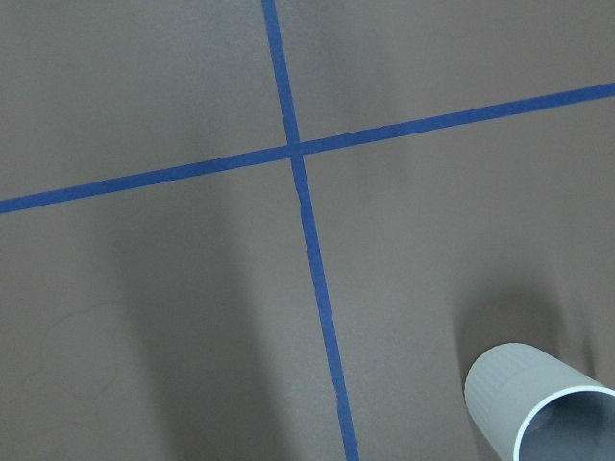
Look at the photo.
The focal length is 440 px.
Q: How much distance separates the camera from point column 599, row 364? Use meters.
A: Around 0.352m
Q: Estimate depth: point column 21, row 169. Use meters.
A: Around 0.347m
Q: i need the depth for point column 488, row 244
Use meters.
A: Around 0.348m
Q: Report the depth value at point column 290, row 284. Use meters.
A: Around 0.350m
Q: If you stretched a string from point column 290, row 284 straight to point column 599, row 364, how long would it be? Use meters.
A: Around 0.253m
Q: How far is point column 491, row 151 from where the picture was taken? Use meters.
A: Around 0.345m
